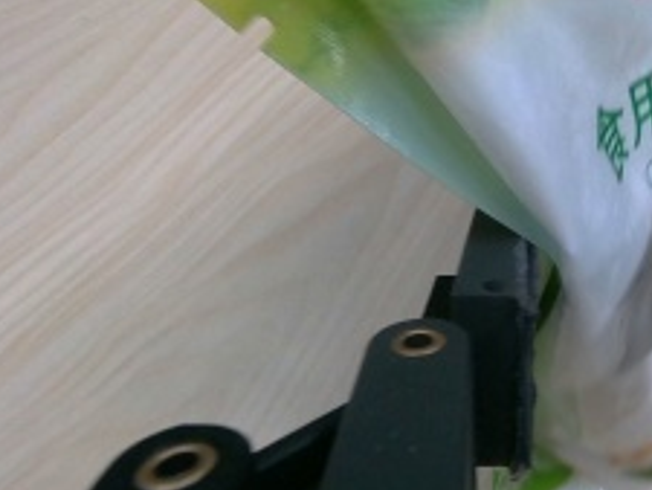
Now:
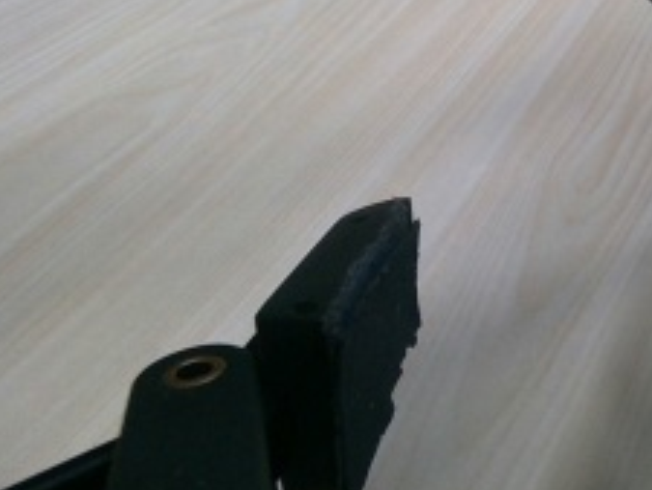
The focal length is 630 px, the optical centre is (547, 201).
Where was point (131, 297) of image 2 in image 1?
out of view
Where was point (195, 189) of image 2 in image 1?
out of view
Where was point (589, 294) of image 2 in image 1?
out of view
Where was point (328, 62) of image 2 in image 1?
hidden
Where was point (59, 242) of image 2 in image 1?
out of view
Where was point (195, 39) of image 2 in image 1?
[197, 308]
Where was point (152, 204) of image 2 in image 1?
out of view
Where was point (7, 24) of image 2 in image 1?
out of view
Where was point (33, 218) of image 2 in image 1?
out of view
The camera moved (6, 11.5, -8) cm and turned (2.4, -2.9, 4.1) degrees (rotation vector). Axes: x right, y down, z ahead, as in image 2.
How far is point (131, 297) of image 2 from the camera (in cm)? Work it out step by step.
Same point in image 1: out of view, so can't triangulate
Estimated depth ≈ 18.2 cm
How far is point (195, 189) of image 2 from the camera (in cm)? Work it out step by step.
Same point in image 1: out of view, so can't triangulate
Estimated depth ≈ 21.1 cm
